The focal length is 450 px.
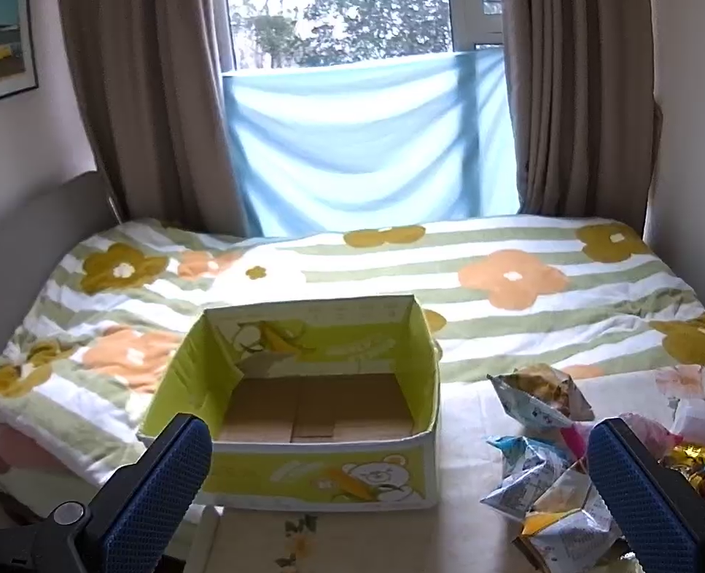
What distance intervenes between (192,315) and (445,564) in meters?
1.04

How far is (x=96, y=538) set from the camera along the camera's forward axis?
0.07m

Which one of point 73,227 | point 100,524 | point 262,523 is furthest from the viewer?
point 73,227

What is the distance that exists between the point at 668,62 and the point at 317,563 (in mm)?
1679

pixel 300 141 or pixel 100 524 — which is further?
pixel 300 141

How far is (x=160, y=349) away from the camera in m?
1.09

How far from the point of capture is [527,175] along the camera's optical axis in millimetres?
1536

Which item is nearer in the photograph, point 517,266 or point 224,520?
point 224,520

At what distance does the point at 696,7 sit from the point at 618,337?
1.05m

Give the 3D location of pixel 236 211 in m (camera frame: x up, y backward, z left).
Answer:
(0.304, -1.781, 0.477)

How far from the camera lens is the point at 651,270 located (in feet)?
3.58

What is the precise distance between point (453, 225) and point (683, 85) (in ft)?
3.16

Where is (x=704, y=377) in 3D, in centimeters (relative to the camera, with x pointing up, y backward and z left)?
(-13.8, -51.6, -52.9)

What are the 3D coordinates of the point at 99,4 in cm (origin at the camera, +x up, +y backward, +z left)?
(122.7, -145.5, 115.3)

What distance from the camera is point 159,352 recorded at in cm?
107.9

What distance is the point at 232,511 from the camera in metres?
0.47

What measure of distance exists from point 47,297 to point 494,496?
4.571 ft

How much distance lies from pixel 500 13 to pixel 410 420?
160.4 centimetres

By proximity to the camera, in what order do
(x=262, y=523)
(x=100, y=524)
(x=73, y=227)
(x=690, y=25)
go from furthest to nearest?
(x=73, y=227), (x=690, y=25), (x=262, y=523), (x=100, y=524)

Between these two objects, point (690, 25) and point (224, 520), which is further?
point (690, 25)

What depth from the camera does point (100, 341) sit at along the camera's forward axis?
1.06m

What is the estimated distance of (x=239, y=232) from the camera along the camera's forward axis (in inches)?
71.60

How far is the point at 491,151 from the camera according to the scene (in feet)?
5.42
